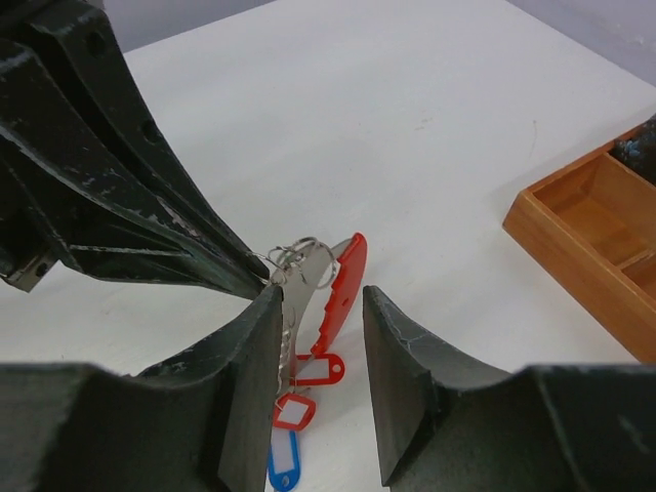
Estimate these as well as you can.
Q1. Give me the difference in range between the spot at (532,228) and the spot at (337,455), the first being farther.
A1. 5 cm.

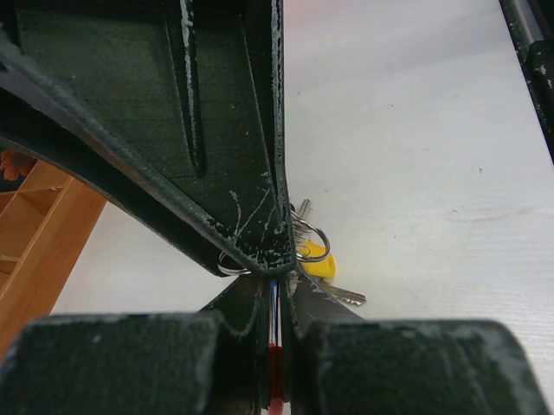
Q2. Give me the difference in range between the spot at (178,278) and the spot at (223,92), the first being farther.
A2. 21 cm.

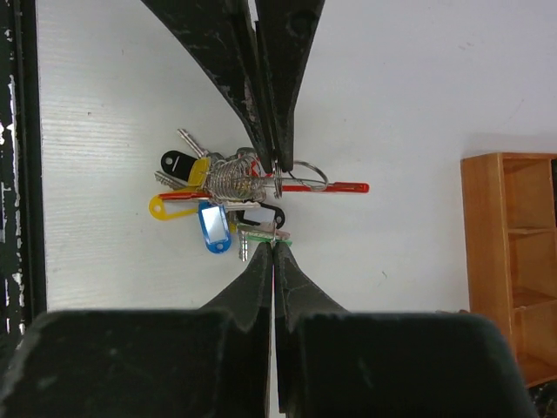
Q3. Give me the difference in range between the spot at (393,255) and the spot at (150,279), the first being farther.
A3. 9 cm.

